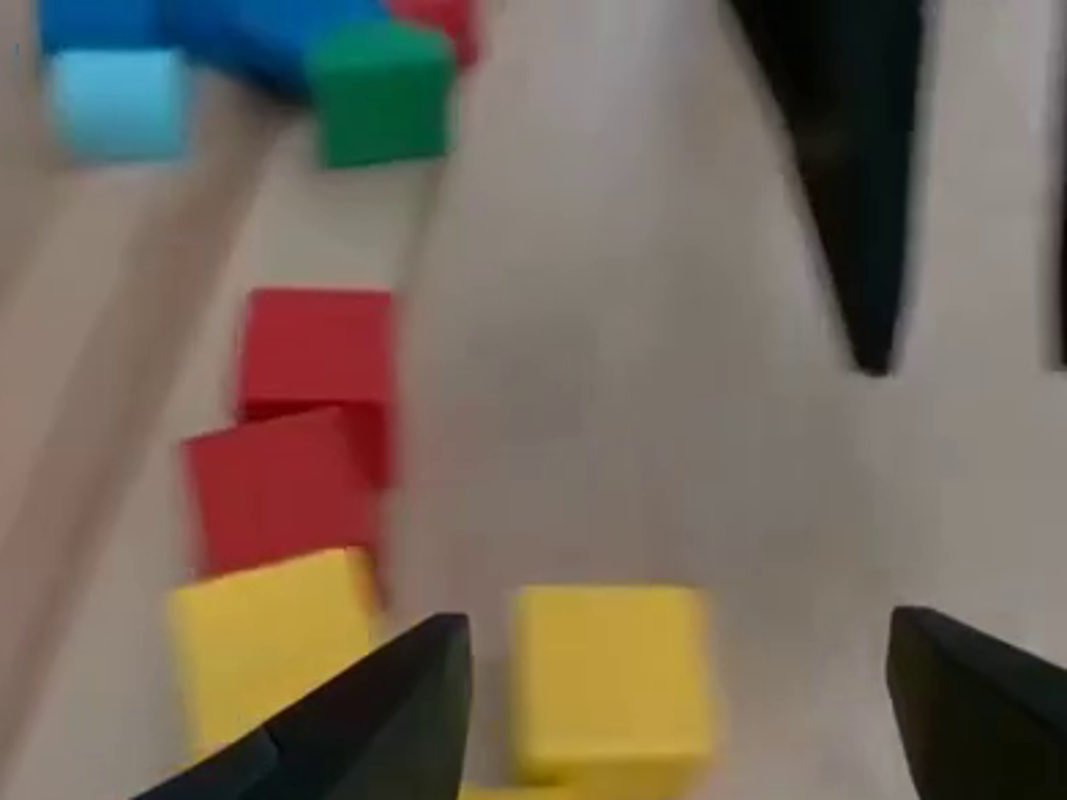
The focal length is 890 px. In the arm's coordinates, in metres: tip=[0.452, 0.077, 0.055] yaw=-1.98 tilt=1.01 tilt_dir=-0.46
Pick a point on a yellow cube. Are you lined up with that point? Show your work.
Yellow cube: pixel (615, 681)
Going straight down, the gripper lands at: (647, 749)
Offset right in the image ~ -0.005 m
Offset up in the image ~ 0.011 m
Image right, in the arm's axes = (cos(yaw), sin(yaw)) = (cos(-1.98), sin(-1.98)) = (-0.398, -0.917)
Image up, in the arm's axes = (-sin(yaw), cos(yaw)) = (0.917, -0.398)
Move = offset right * image right + offset up * image up = -0.005 * (-0.398, -0.917) + 0.011 * (0.917, -0.398) = (0.012, 0.000) m
Goal = tip + move = (0.452, 0.077) + (0.012, 0.000) = (0.464, 0.077) m
Distance to move = sqrt(0.012**2 + 0.000**2) = 0.012 m
Lined up (within 0.02 m)? 0.012 < 0.02, so yes
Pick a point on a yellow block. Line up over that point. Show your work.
Yellow block: pixel (274, 623)
Going straight down, the gripper lands at: (647, 749)
Offset right in the image ~ -0.059 m
Offset up in the image ~ 0.017 m
Image right, in the arm's axes = (cos(yaw), sin(yaw)) = (cos(-1.98), sin(-1.98)) = (-0.398, -0.917)
Image up, in the arm's axes = (-sin(yaw), cos(yaw)) = (0.917, -0.398)
Move = offset right * image right + offset up * image up = -0.059 * (-0.398, -0.917) + 0.017 * (0.917, -0.398) = (0.039, 0.047) m
Goal = tip + move = (0.452, 0.077) + (0.039, 0.047) = (0.491, 0.124) m
Distance to move = sqrt(0.039**2 + 0.047**2) = 0.061 m
Lined up before the move (within 0.02 m)? 0.061 >= 0.02, so no
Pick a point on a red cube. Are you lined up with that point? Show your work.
Red cube: pixel (317, 339)
Going straight down, the gripper lands at: (647, 749)
Offset right in the image ~ -0.062 m
Offset up in the image ~ 0.079 m
Image right, in the arm's axes = (cos(yaw), sin(yaw)) = (cos(-1.98), sin(-1.98)) = (-0.398, -0.917)
Image up, in the arm's axes = (-sin(yaw), cos(yaw)) = (0.917, -0.398)
Move = offset right * image right + offset up * image up = -0.062 * (-0.398, -0.917) + 0.079 * (0.917, -0.398) = (0.097, 0.025) m
Goal = tip + move = (0.452, 0.077) + (0.097, 0.025) = (0.549, 0.102) m
Distance to move = sqrt(0.097**2 + 0.025**2) = 0.100 m
Lined up (within 0.02 m)? 0.100 >= 0.02, so no
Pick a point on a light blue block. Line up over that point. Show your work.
Light blue block: pixel (115, 91)
Going straight down, the gripper lands at: (647, 749)
Offset right in the image ~ -0.134 m
Offset up in the image ~ 0.173 m
Image right, in the arm's axes = (cos(yaw), sin(yaw)) = (cos(-1.98), sin(-1.98)) = (-0.398, -0.917)
Image up, in the arm's axes = (-sin(yaw), cos(yaw)) = (0.917, -0.398)
Move = offset right * image right + offset up * image up = -0.134 * (-0.398, -0.917) + 0.173 * (0.917, -0.398) = (0.212, 0.054) m
Goal = tip + move = (0.452, 0.077) + (0.212, 0.054) = (0.664, 0.131) m
Distance to move = sqrt(0.212**2 + 0.054**2) = 0.219 m
Lined up before the move (within 0.02 m)? 0.219 >= 0.02, so no
